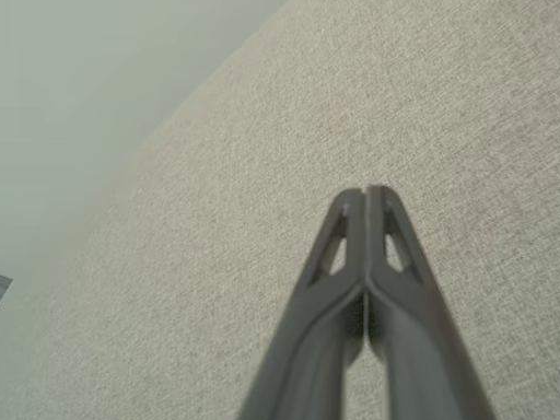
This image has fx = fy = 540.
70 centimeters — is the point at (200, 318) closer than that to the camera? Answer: yes
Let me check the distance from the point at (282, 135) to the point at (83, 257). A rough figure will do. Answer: about 26 centimeters
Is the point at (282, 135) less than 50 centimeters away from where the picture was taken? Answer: yes
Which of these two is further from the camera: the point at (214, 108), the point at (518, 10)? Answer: the point at (214, 108)
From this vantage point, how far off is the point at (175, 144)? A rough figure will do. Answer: about 46 centimeters
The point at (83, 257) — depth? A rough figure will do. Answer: about 50 centimeters
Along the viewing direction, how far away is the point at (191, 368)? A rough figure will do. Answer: about 29 centimeters
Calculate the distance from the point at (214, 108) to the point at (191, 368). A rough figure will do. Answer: about 22 centimeters
